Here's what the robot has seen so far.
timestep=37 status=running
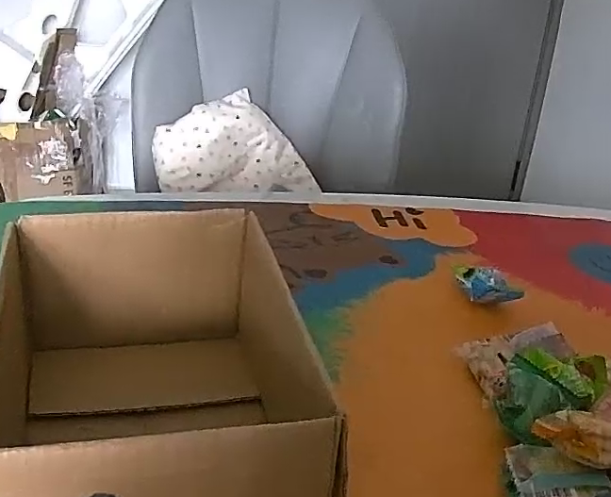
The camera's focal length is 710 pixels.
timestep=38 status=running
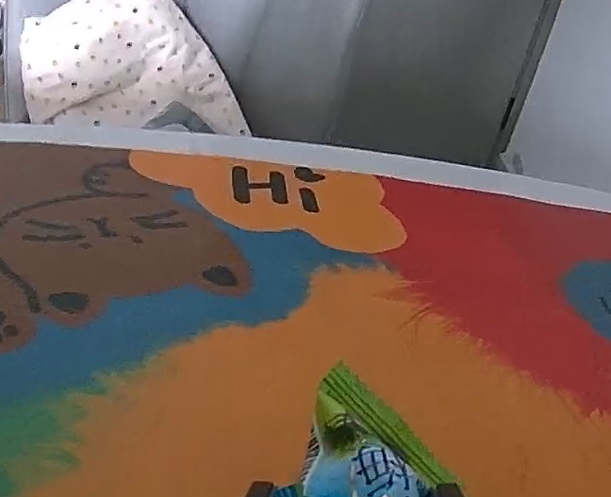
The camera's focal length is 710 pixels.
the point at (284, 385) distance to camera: 28.3 cm
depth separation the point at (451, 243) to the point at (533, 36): 145.4 cm
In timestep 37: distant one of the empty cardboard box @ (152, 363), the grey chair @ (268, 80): The grey chair
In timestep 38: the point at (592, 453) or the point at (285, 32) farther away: The point at (285, 32)
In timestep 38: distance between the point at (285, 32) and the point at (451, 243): 58.5 cm
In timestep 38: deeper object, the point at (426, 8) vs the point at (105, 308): The point at (426, 8)
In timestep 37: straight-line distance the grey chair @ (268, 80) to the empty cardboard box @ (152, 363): 88.4 cm
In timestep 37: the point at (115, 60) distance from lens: 193.3 cm
